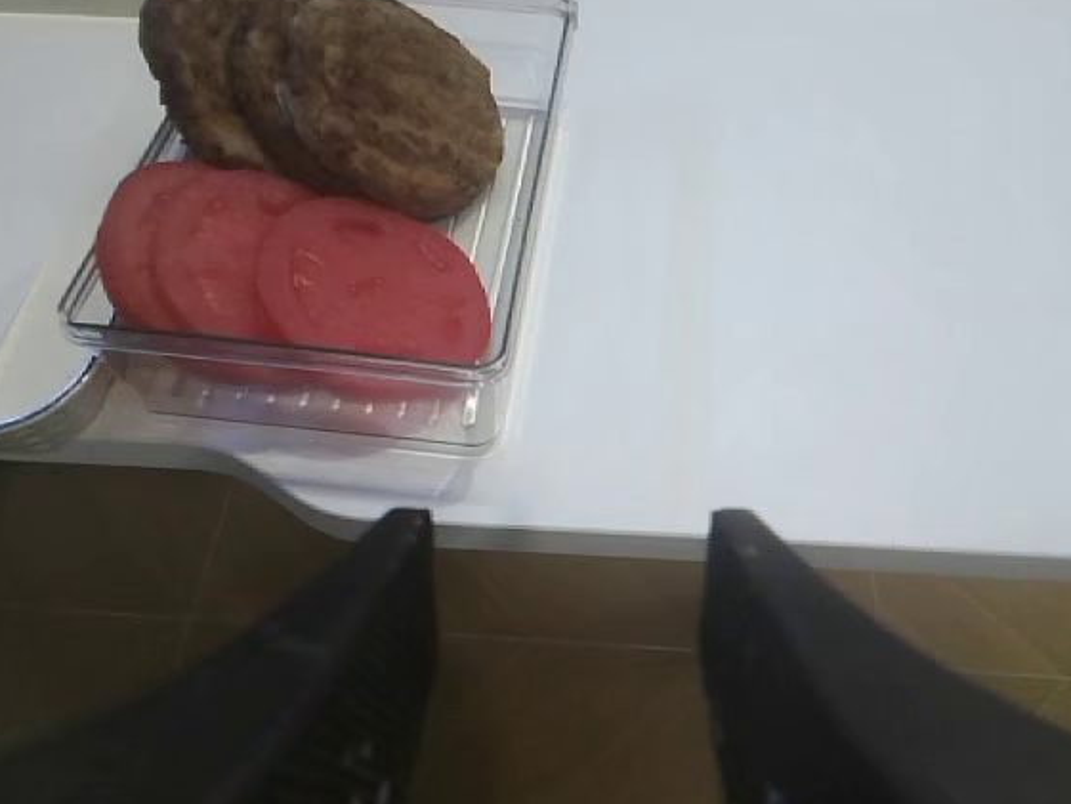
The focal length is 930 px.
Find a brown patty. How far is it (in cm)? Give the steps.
Location: (388, 100)
Edges: (289, 37), (492, 172)
Apparent span = √((492 − 289)² + (172 − 37)²) = 244 px
Real span ≈ 8.6 cm
Depth = focal length × real span / apparent span = 930 × 8.6 / 244 = 32.8 cm
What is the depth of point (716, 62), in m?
0.431
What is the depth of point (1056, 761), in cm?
6.2
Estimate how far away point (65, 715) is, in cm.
108.9
